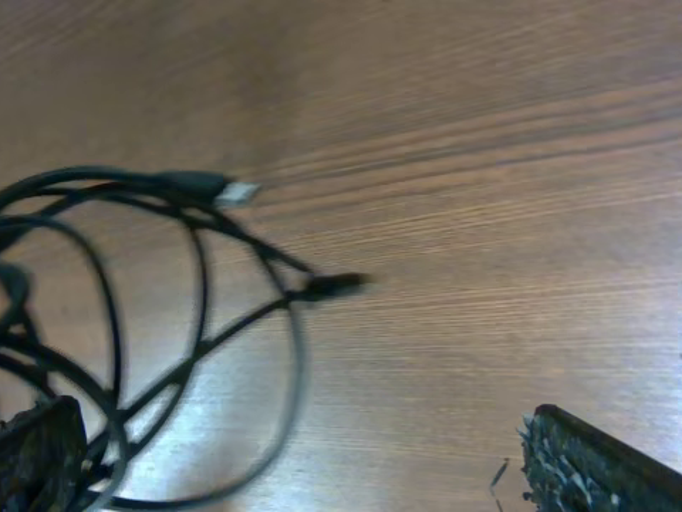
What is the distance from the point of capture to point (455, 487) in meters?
0.308

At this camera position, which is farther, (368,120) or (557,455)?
(368,120)

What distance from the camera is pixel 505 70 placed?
246 mm

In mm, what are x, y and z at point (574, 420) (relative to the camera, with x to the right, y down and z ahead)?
(42, 29, 85)

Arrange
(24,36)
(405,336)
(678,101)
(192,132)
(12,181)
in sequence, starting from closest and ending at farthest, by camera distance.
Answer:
(678,101)
(405,336)
(192,132)
(24,36)
(12,181)

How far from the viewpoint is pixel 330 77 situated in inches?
10.99

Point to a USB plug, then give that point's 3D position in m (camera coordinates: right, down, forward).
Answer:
(232, 188), at (-0.077, -0.047, 0.320)

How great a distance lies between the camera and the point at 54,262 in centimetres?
40.4

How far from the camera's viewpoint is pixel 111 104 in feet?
1.124

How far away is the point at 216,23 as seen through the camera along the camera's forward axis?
298 mm

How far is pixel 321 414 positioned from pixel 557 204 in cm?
20.9

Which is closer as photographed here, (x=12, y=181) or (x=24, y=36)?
(x=24, y=36)

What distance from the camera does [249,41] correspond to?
0.292 m

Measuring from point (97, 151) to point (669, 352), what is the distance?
0.404 metres

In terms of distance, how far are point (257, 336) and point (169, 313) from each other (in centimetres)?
8.3

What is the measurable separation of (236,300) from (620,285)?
0.241m

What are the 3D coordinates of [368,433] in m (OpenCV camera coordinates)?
(0.019, 0.123, 0.323)

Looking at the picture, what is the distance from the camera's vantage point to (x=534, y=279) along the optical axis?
263 mm
